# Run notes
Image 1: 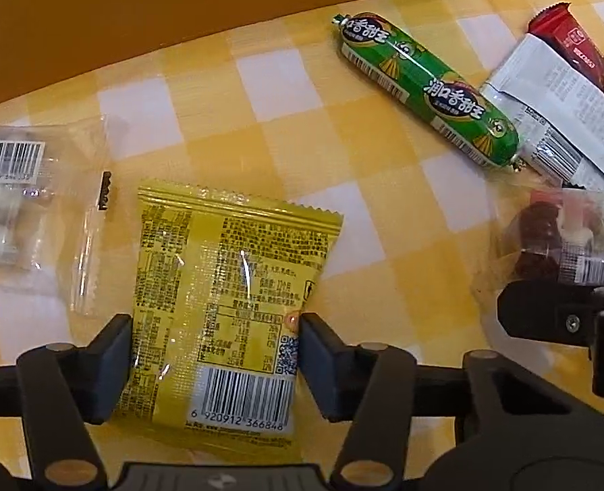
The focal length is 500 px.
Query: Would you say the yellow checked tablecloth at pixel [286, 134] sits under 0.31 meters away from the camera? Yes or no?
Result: yes
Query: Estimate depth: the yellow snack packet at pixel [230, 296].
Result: about 0.146 meters
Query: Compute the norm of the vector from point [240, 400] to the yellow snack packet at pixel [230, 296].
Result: about 0.030 meters
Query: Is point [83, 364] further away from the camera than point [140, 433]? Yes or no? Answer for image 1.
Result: no
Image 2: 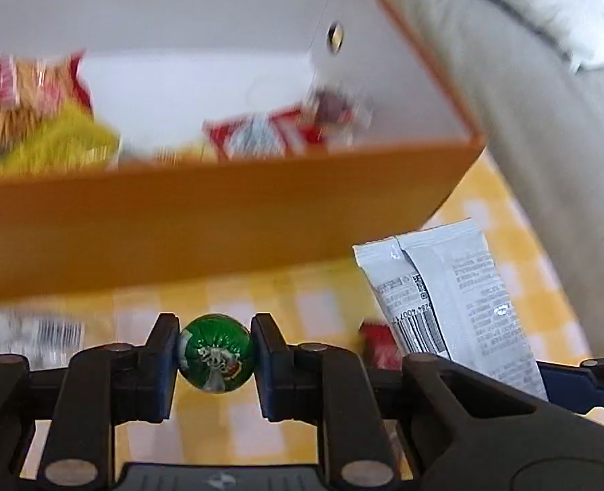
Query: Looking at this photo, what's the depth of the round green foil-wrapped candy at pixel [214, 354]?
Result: about 0.133 meters
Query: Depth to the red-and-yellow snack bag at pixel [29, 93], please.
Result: about 0.275 meters
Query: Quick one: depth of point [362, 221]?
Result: about 0.300 meters
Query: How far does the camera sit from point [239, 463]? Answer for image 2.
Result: about 0.256 meters
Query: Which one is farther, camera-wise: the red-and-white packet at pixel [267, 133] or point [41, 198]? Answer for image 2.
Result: the red-and-white packet at pixel [267, 133]
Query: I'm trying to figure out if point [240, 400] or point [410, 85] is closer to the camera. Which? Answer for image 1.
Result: point [240, 400]
